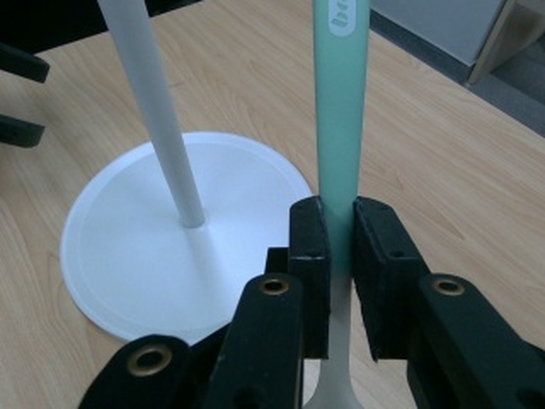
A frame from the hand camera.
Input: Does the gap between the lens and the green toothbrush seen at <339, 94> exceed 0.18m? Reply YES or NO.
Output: NO
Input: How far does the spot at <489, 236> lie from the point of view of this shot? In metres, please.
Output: 0.320m
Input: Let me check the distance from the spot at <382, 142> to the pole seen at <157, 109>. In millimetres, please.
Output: 253mm
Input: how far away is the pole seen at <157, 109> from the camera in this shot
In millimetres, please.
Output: 211mm
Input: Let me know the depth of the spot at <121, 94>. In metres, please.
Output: 0.429m
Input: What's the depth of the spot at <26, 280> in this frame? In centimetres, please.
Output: 29.9cm
